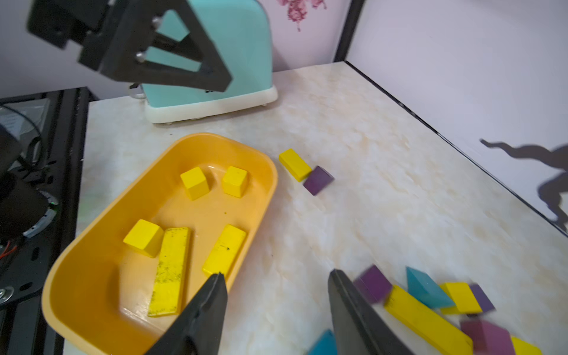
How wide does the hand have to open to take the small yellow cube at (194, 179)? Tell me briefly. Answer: Approximately 31 millimetres.
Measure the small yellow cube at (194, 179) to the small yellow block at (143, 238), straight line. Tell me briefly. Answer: Best guess: 93 millimetres.
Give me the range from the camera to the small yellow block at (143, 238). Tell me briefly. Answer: Somewhere near 238 millimetres.
